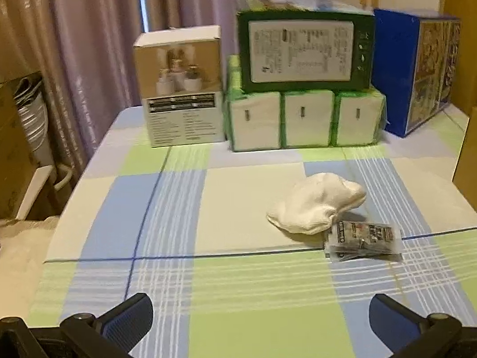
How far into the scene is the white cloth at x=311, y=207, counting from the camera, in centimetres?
36.1 centimetres
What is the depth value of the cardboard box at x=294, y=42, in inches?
16.6 inches
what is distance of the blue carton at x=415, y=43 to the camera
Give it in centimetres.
44.4 centimetres
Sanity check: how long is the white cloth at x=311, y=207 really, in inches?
3.7 inches
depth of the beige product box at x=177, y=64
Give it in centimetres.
45.0 centimetres
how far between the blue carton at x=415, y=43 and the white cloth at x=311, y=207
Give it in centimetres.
33.9 centimetres
